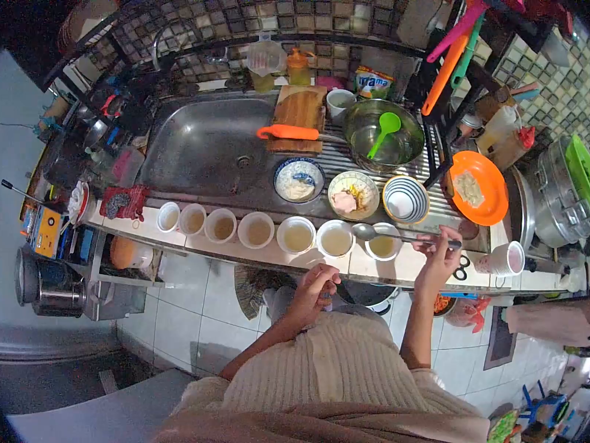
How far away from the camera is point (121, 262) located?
1093mm

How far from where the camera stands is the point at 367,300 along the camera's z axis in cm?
105.5

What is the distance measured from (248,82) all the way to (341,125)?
37.1 cm

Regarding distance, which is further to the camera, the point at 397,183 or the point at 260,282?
the point at 260,282

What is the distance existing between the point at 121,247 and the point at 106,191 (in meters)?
0.763

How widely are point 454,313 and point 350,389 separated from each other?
53.30 inches

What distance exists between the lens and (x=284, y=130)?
395 millimetres

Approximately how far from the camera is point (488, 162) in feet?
1.469

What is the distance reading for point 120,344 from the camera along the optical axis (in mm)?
1206

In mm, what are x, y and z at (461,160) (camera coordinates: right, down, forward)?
(457, -172, 484)

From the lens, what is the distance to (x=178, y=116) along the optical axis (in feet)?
2.390

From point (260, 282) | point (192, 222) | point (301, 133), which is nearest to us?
point (301, 133)

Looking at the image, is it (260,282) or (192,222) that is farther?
(260,282)

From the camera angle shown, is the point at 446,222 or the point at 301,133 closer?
the point at 301,133

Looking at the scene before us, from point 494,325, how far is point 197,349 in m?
2.152

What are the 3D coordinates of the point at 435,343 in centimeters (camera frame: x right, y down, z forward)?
(93.0, 80.7, 113.4)

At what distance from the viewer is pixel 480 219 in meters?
0.460

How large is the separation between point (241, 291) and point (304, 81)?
1.203 m

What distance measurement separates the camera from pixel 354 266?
1.543ft

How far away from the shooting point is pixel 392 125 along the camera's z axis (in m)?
0.511

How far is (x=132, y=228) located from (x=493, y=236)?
3.438ft

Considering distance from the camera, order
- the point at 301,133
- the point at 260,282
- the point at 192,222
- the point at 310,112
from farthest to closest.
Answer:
the point at 260,282, the point at 310,112, the point at 192,222, the point at 301,133

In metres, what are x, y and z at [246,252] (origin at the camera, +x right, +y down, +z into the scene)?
(-0.112, 0.070, 0.509)
